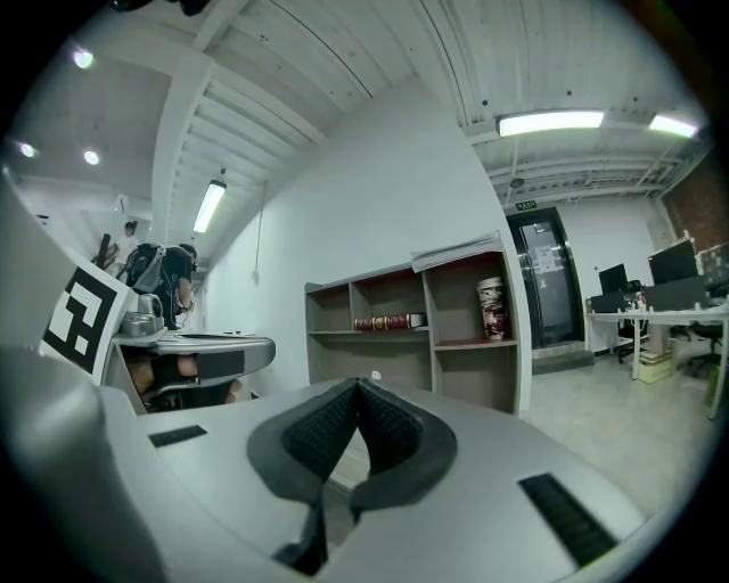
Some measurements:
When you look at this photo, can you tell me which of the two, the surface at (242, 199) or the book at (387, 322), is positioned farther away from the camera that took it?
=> The surface at (242, 199)
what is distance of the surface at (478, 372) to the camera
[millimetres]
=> 506 millimetres
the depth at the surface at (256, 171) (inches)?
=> 64.8 inches
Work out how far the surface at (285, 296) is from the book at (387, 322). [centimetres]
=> 94.9 centimetres
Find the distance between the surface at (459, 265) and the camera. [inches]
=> 22.4 inches
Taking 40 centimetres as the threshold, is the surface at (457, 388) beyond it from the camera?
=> Yes
